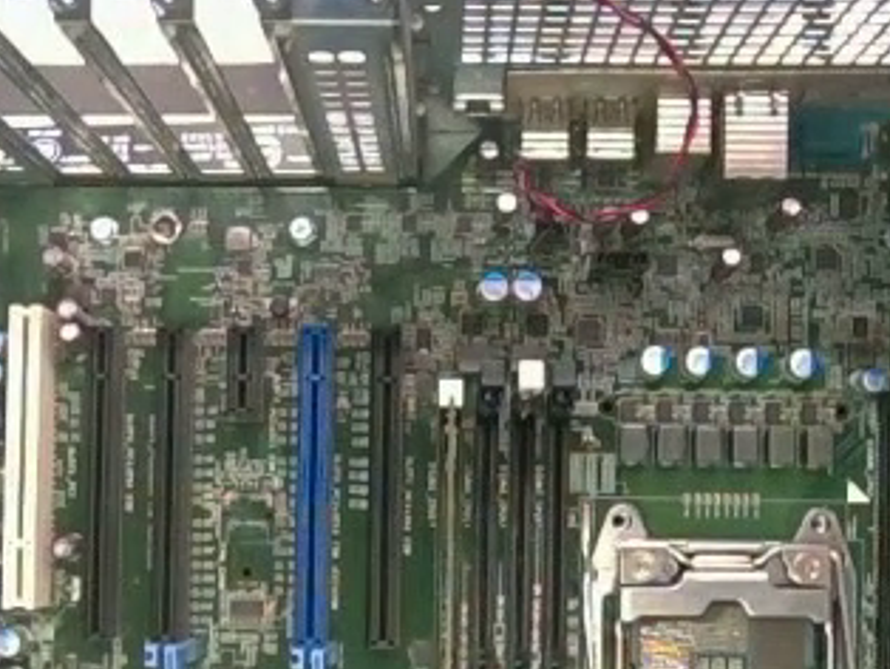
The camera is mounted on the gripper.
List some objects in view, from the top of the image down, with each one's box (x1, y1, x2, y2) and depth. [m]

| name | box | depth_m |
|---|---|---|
| white expansion slot | [0, 306, 60, 609] | 0.311 |
| black memory slot | [79, 326, 128, 638] | 0.318 |
| black memory slot | [224, 326, 266, 417] | 0.315 |
| black memory slot | [366, 329, 405, 649] | 0.317 |
| black memory slot | [150, 329, 196, 643] | 0.321 |

